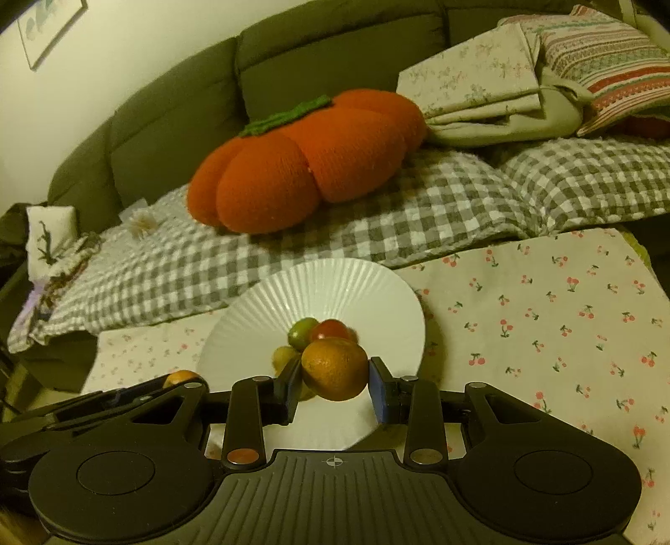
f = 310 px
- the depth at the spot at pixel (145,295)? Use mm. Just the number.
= 418
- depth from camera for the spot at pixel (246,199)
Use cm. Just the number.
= 32.4
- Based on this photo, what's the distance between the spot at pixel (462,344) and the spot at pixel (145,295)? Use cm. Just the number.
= 43.7
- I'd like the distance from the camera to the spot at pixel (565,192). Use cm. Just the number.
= 27.5
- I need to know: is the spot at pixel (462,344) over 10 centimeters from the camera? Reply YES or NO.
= YES
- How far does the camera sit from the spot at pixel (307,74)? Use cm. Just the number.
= 65.6
